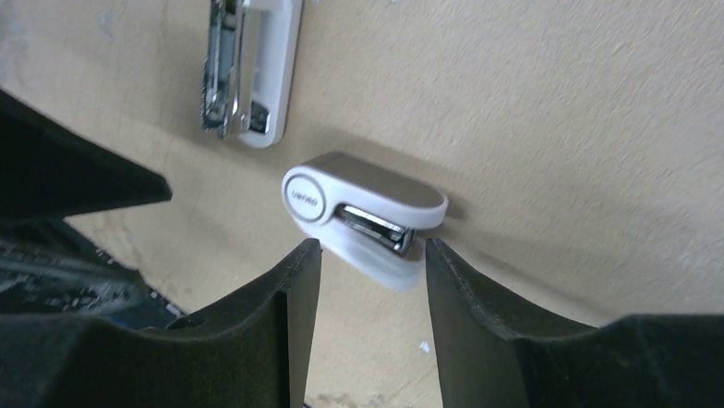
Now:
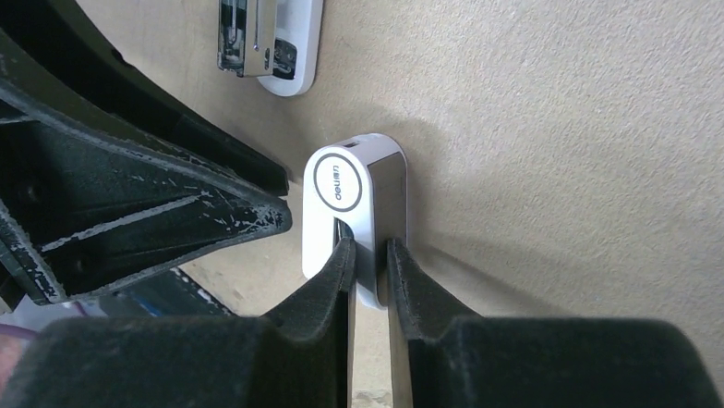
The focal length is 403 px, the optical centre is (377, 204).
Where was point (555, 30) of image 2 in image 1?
[476, 119]
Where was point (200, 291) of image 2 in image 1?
[169, 306]
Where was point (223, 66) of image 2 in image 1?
[205, 125]
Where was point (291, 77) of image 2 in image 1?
[264, 131]
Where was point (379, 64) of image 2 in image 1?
[340, 126]
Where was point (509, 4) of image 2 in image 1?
[443, 95]
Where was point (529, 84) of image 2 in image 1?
[458, 156]
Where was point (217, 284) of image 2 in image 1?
[186, 298]
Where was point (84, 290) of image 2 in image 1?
moved
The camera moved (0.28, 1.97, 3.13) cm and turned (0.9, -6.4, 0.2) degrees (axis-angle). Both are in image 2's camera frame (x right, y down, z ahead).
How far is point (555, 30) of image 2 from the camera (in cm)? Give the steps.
Same point in image 1: (476, 119)
Lens distortion: small
With the camera's turn undone = (476, 119) rotated by (-0.9, 6.4, -0.2) degrees = (525, 122)
Parallax in y = 122 − 30 = 92 px
Pixels from centre = 122 − 204 = -82 px
Depth = (focal length × move down − pixels from centre × move ahead) ÷ parallax = (403 × 1.97 − (-82) × 3.13) ÷ 92 = (793.91 − (-256.66)) ÷ 92 = 1050.57 ÷ 92 = 11.4 cm
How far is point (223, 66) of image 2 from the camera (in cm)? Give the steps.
Same point in image 1: (205, 125)
Lens distortion: small
With the camera's turn undone = (205, 125) rotated by (-0.9, 6.4, -0.2) degrees = (256, 135)
Parallax in y = 135 − 66 = 69 px
Pixels from centre = 135 − 204 = -69 px
Depth = (focal length × move down − pixels from centre × move ahead) ÷ parallax = (403 × 1.97 − (-69) × 3.13) ÷ 69 = (793.91 − (-215.97)) ÷ 69 = 1009.88 ÷ 69 = 14.6 cm
